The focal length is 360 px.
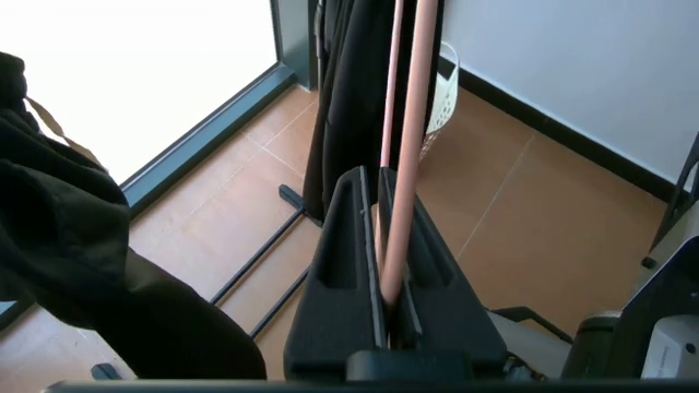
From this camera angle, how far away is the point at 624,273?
122.2 cm

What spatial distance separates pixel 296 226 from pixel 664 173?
1.359m

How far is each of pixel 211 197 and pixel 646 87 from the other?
149.8 centimetres

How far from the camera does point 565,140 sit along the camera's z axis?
1.437 m

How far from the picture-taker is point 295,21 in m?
1.268

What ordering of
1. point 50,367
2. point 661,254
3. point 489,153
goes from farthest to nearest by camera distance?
1. point 489,153
2. point 50,367
3. point 661,254

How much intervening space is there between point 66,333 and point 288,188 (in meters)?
0.803

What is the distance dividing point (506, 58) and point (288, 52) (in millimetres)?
851

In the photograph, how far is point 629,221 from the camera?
1.324 metres

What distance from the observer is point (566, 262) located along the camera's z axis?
4.028 feet

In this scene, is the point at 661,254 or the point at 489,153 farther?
the point at 489,153

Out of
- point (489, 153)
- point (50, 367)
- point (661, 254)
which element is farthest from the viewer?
point (489, 153)

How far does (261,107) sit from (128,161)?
0.538m

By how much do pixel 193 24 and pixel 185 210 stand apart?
0.624 m

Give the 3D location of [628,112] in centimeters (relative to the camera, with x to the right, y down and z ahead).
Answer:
(98.5, -29.6, 122.8)

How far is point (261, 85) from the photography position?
4.763ft

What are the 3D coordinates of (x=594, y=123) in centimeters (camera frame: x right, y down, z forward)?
(93.7, -27.8, 132.8)

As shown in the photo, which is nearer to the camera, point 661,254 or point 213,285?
point 661,254

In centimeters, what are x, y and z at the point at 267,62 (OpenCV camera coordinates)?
(-34.1, -58.0, 152.4)

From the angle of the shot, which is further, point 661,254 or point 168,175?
point 168,175

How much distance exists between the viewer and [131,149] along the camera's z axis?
4.303ft

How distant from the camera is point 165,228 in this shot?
119.6cm

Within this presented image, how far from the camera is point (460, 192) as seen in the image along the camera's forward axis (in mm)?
1331
